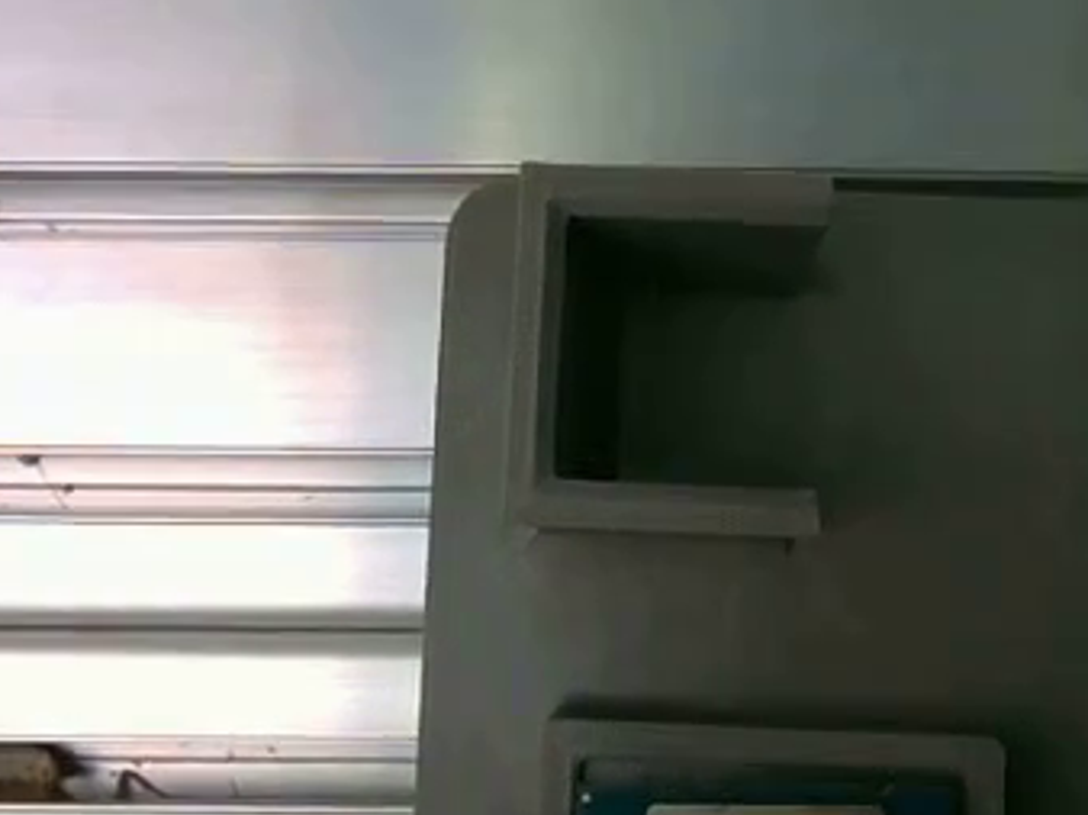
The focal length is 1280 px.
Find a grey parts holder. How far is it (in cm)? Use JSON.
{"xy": [632, 249], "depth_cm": 15.0}
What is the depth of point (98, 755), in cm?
17.8
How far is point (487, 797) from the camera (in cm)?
17.0
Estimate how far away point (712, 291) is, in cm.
17.1
